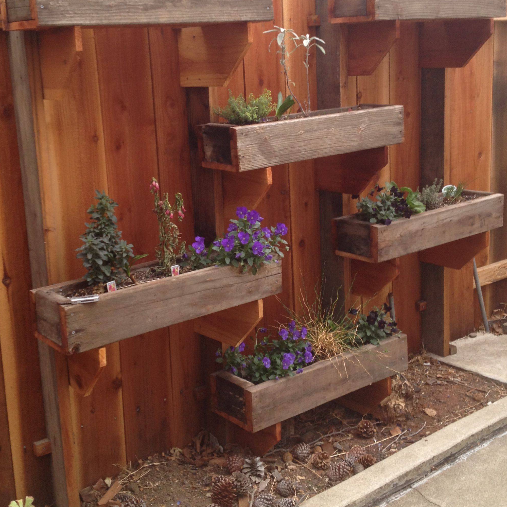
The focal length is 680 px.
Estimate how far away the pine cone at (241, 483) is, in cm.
265.2
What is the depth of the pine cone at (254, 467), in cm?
275.6
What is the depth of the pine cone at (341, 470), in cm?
277.7
